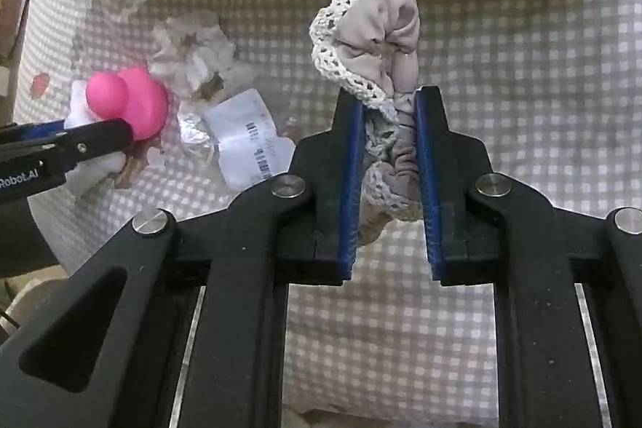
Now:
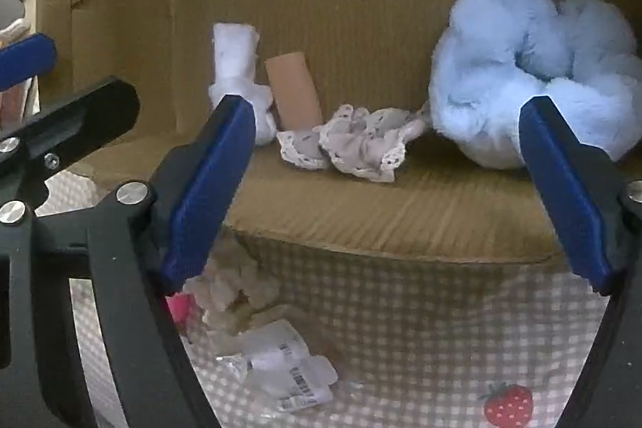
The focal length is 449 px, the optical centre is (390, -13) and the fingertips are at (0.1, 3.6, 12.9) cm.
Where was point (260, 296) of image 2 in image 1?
[235, 80]
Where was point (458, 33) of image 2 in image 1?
out of view
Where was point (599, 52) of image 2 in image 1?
out of view
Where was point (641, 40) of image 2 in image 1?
out of view
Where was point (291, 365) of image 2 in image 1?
[256, 146]
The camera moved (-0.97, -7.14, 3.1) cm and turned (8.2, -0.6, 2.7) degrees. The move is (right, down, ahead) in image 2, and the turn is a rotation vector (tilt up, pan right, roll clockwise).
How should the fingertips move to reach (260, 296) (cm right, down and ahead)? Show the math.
Match in image 1: (235, 80)
Lens distortion: too large to triangulate
Estimated depth ≈ 17.6 cm
Right of the camera ≈ -6.4 cm
Down from the camera ≈ 15.2 cm
From the fingertips = (right, down, depth) - fingertips = (-6.4, 15.2, 17.6) - (0.1, 3.6, 12.9) = (-6.5, 11.6, 4.7) cm
Between the fingers? no
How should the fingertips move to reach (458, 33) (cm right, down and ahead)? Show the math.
Match in image 1: out of view, so can't triangulate
Estimated depth ≈ 16.7 cm
Right of the camera = (x - centre x) * depth / focal length = (458 - 390) * 16.7 / 449 = 2.5 cm
Down from the camera = (y - centre y) * depth / focal length = (33 - (-13)) * 16.7 / 449 = 1.7 cm
From the fingertips = (right, down, depth) - fingertips = (2.5, 1.7, 16.7) - (0.1, 3.6, 12.9) = (2.4, -1.9, 3.8) cm
Between the fingers? no
